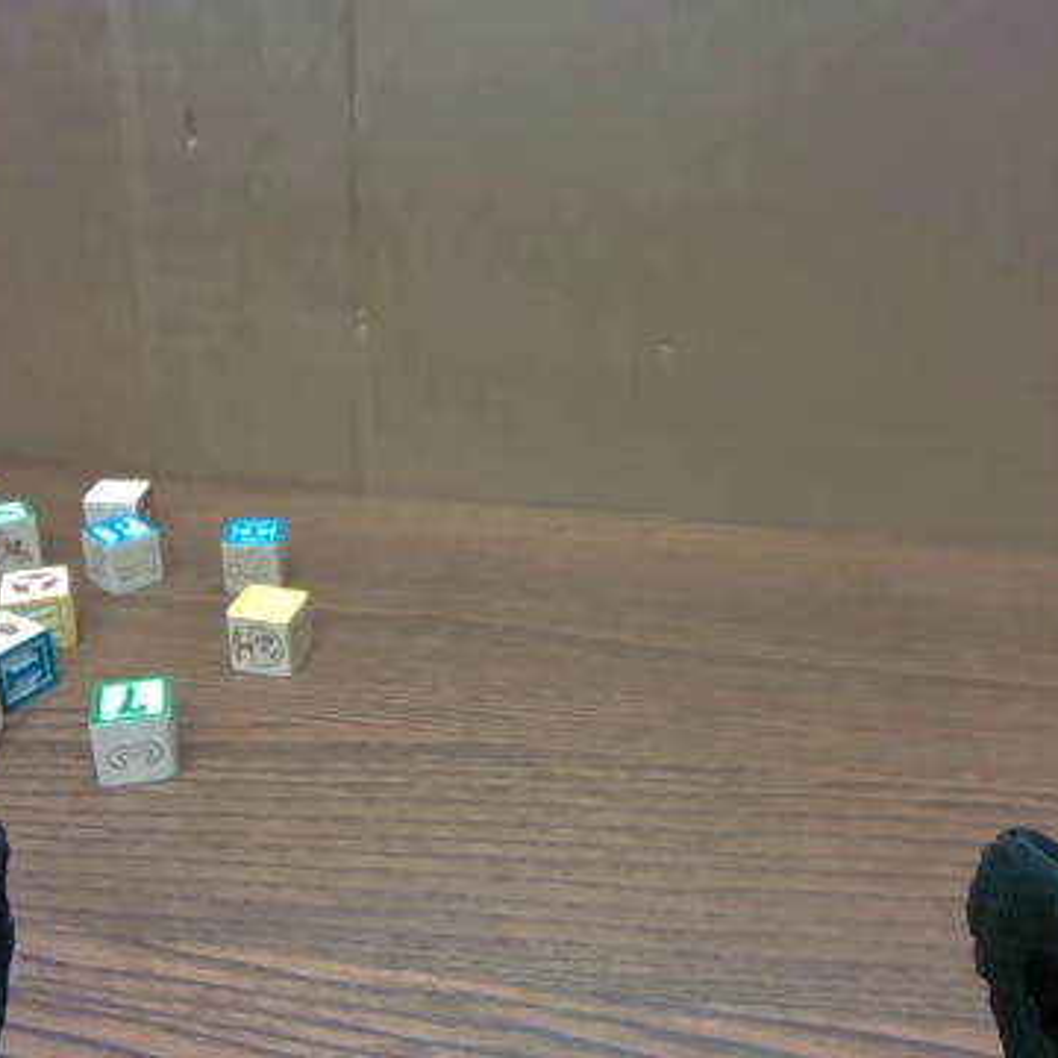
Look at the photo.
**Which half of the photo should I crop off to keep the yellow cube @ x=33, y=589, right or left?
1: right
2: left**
1

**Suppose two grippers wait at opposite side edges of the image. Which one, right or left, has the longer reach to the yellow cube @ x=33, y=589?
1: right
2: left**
1

